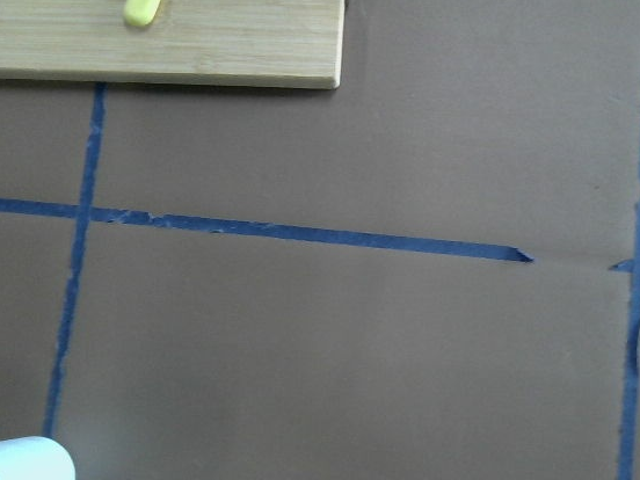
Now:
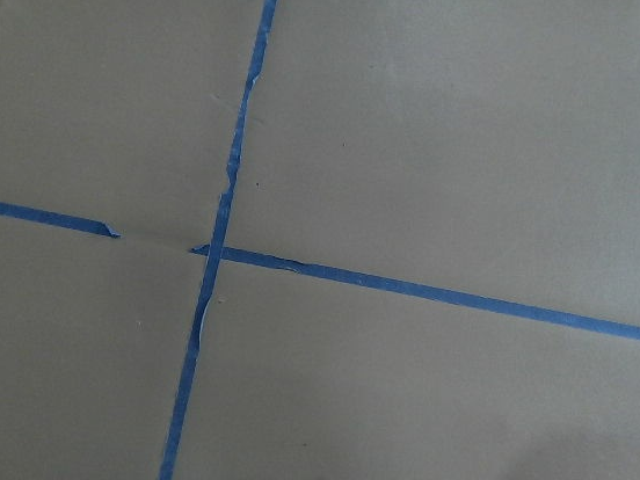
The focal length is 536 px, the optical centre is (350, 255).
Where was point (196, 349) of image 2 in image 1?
[635, 378]
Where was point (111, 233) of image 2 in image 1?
[523, 257]
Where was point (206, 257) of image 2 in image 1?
[631, 274]
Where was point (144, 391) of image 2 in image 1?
[584, 429]
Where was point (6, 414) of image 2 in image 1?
[434, 468]
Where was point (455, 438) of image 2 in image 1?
out of view
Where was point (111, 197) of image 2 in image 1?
[517, 218]
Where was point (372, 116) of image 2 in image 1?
out of view
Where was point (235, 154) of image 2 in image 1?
out of view
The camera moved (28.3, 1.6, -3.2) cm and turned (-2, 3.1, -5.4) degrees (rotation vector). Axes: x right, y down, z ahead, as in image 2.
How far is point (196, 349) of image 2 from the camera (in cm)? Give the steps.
Match in image 1: (635, 378)
Lens distortion: small
With the camera's turn undone = (635, 378) rotated by (2, -3.1, 5.4) degrees = (585, 380)
Shift in x = 585 - 196 = 389 px
Pixels from centre = 585 - 350 = 235 px
Depth = (focal length × move right - pixels from centre × move ahead) / shift = (536 × 28.3 - 235 × (-3.2)) / 389 = (15168.8 - (-752)) / 389 = 15920.8 / 389 = 40.9 cm
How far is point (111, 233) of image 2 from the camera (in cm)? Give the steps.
Match in image 1: (523, 257)
Lens distortion: small
With the camera's turn undone = (523, 257) rotated by (2, -3.1, 5.4) degrees = (491, 253)
Shift in x = 491 - 111 = 380 px
Pixels from centre = 491 - 350 = 141 px
Depth = (focal length × move right - pixels from centre × move ahead) / shift = (536 × 28.3 - 141 × (-3.2)) / 380 = (15168.8 - (-451.2)) / 380 = 15620 / 380 = 41.1 cm
